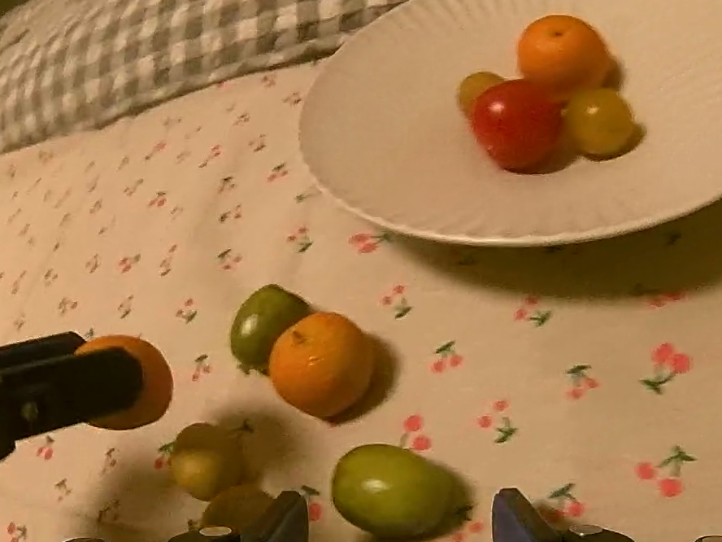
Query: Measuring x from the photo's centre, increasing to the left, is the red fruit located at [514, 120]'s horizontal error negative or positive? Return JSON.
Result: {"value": "negative"}
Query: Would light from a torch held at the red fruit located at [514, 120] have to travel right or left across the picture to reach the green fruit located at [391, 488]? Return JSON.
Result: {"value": "left"}
